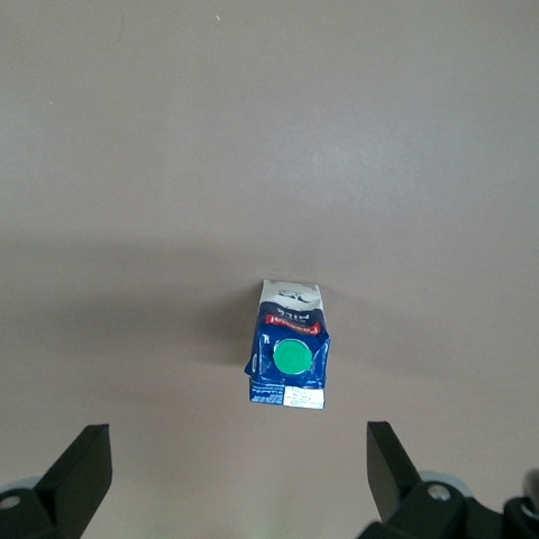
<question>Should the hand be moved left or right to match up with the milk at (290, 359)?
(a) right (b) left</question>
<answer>(a)</answer>
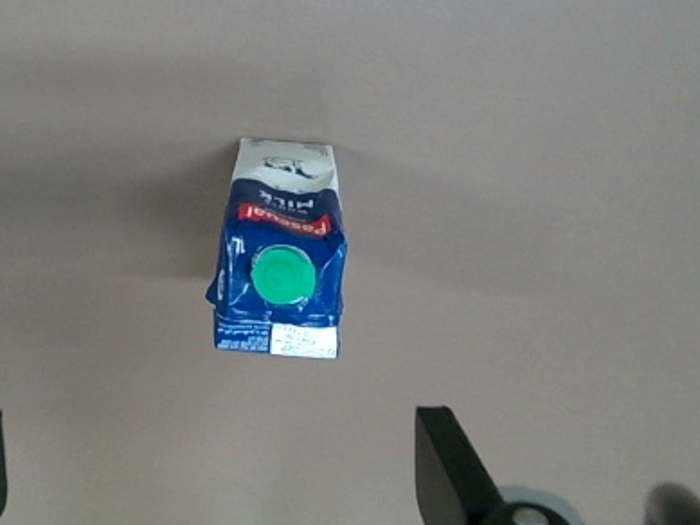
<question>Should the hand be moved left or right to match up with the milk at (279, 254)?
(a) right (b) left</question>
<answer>(a)</answer>
